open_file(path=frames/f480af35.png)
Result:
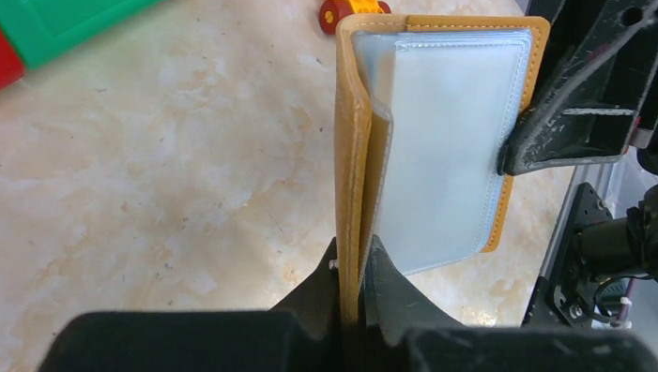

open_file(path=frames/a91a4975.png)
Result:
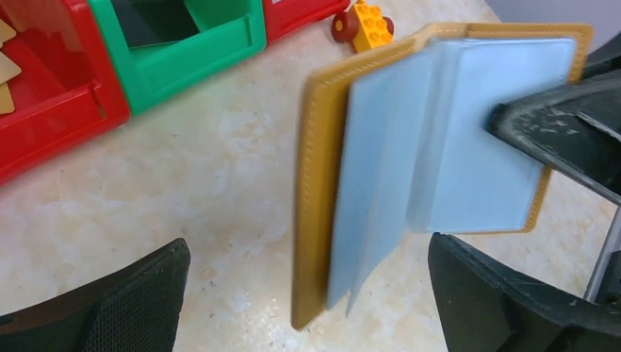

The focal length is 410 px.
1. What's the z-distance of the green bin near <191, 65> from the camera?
Approx. 270 millimeters.
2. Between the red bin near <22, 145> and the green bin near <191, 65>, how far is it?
Approx. 109 millimeters.
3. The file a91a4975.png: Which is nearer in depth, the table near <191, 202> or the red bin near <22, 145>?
The red bin.
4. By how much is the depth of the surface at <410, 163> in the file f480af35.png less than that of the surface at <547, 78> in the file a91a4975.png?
35 millimeters.
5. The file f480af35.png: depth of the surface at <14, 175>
Approx. 204 millimeters.
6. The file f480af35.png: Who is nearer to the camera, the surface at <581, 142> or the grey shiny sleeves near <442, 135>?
The grey shiny sleeves near <442, 135>.
